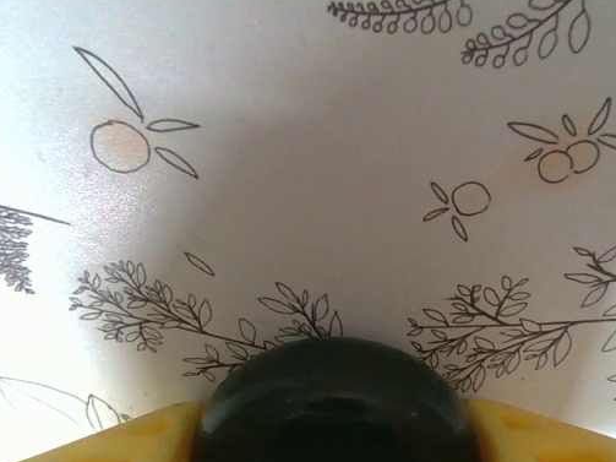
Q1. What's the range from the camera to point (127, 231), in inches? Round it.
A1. About 3 inches from the camera.

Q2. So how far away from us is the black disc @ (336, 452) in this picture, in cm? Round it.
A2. It's about 7 centimeters away.

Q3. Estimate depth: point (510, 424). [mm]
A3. About 77 millimeters from the camera.

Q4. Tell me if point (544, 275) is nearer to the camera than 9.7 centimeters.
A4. Yes

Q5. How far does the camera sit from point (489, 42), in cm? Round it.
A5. Depth: 6 centimeters.

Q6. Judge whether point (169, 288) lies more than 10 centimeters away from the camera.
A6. No

